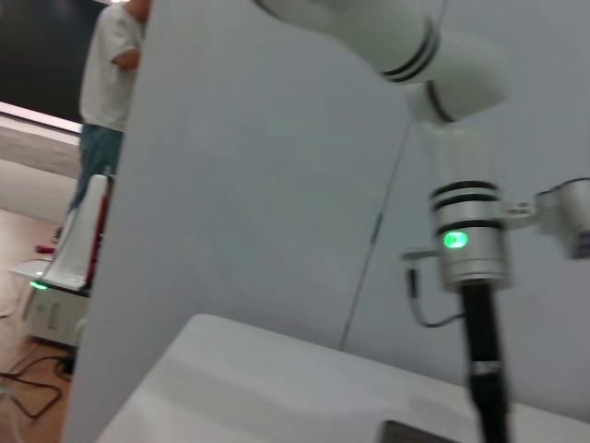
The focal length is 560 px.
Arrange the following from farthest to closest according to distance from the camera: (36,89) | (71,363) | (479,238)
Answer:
1. (36,89)
2. (71,363)
3. (479,238)

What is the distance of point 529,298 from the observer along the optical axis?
2.515 feet

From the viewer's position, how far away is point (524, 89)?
0.721 metres

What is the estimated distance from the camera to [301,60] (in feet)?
2.444

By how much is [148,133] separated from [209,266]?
20.7 cm

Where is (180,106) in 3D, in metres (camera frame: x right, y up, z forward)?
(-0.169, 0.163, 0.778)

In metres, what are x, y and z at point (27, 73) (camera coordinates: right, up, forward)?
(-1.859, 1.018, 3.820)

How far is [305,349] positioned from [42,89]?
3.709 metres

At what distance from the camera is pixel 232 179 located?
78.5cm

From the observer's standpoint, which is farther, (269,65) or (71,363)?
(71,363)

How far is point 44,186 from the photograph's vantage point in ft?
12.764

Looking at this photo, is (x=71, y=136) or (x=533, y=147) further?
(x=71, y=136)

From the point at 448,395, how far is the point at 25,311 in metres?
2.228

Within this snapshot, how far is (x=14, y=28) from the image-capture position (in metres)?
3.757

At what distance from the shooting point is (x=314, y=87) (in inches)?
29.48

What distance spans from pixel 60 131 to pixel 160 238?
3.455 metres

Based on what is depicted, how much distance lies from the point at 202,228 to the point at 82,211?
5.890 feet

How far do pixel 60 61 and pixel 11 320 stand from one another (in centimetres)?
201.3

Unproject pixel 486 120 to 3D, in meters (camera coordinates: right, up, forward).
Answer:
(0.241, 0.135, 0.733)

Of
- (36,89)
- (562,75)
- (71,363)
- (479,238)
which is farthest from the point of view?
(36,89)

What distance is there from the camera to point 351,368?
730 millimetres

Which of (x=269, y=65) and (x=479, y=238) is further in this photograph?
(x=269, y=65)

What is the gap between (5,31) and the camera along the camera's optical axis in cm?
376.7
